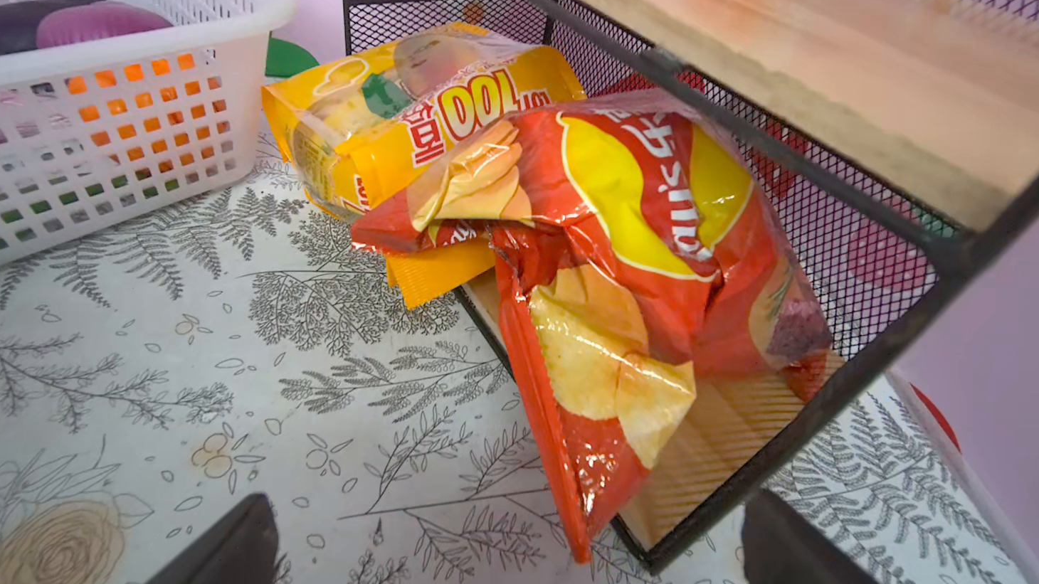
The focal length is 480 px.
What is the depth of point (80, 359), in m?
0.211
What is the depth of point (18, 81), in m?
0.172
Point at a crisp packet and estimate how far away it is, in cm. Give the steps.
Position in the image: (633, 275)
Edges: (494, 125), (691, 406)
Apparent size = √((691 − 494)² + (406 − 125)²) = 343 px
Actual size ≈ 10.5 cm
Depth = focal length × actual size / apparent size = 480 × 10.5 / 343 = 14.7 cm
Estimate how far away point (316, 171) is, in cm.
21.7
